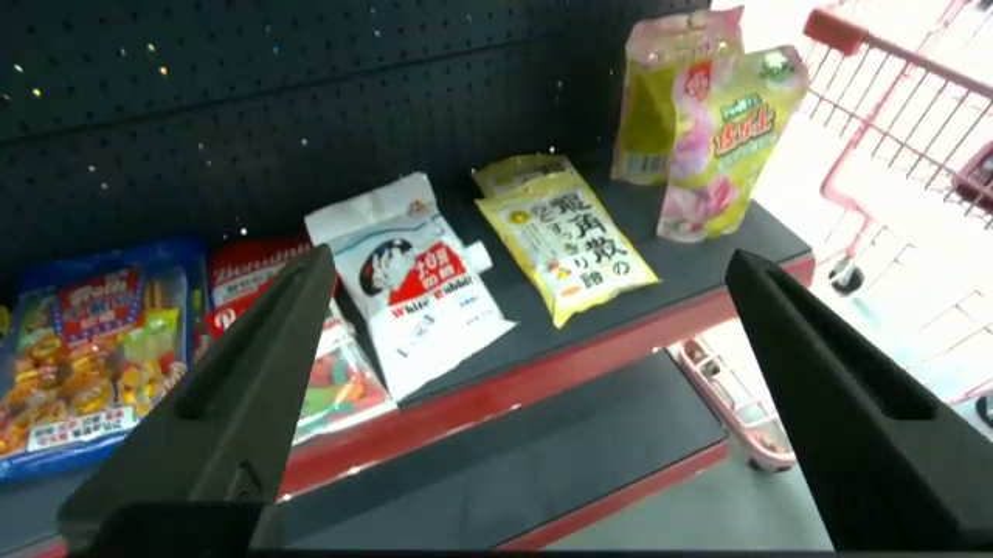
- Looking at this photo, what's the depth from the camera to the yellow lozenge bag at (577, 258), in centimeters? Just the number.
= 54.7
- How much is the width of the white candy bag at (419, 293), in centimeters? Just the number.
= 12.3
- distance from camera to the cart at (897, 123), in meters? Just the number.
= 0.545
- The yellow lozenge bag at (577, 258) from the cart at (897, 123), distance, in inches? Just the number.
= 14.7
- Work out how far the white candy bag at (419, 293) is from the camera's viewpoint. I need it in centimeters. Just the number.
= 49.7
